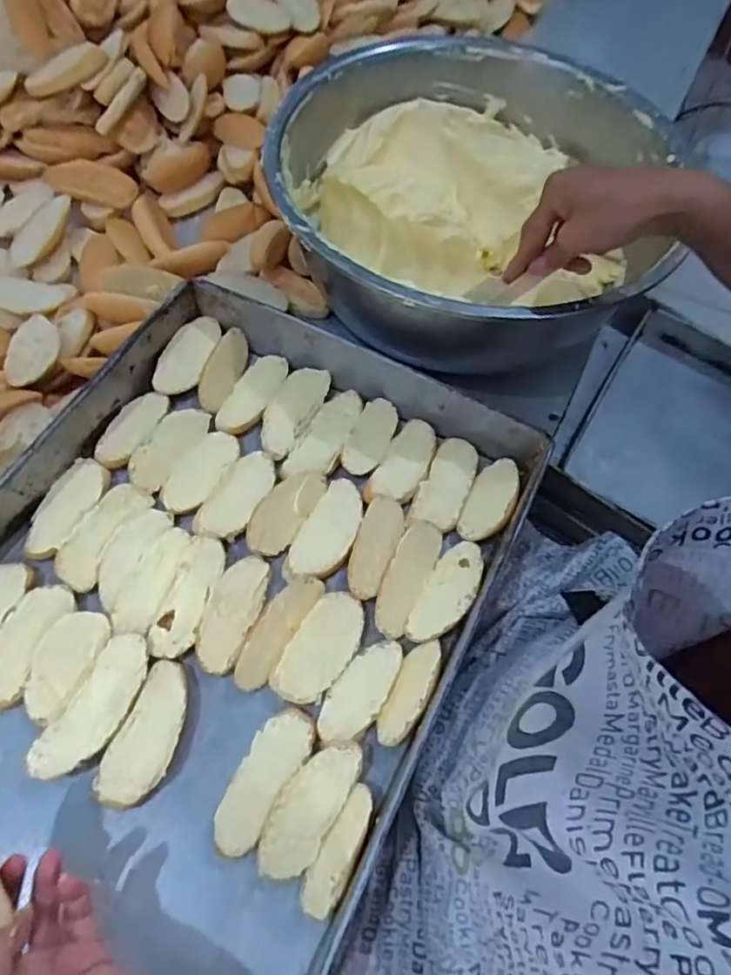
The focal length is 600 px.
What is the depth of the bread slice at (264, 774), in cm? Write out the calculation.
Endpoints: (303, 712), (219, 850)
Actual size ≈ 11.2 cm
Apparent size = √((303 - 219)² + (850 - 712)²) = 162 px
Distance = focal length · actual size / apparent size = 600 · 11.2 / 162 = 41.5 cm
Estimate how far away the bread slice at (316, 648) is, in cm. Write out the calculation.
Endpoints: (355, 599), (283, 699)
Actual size ≈ 9.3 cm
Apparent size = √((355 - 283)² + (699 - 599)²) = 123 px
Distance = focal length · actual size / apparent size = 600 · 9.3 / 123 = 45.4 cm
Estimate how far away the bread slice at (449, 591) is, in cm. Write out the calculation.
Endpoints: (471, 542), (421, 642)
Actual size ≈ 8.8 cm
Apparent size = √((471 - 421)² + (642 - 542)²) = 112 px
Distance = focal length · actual size / apparent size = 600 · 8.8 / 112 = 47.1 cm
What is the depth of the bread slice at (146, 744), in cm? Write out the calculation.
Endpoints: (181, 666), (103, 805)
Actual size ≈ 11.2 cm
Apparent size = √((181 - 103)² + (805 - 666)²) = 159 px
Distance = focal length · actual size / apparent size = 600 · 11.2 / 159 = 42.3 cm
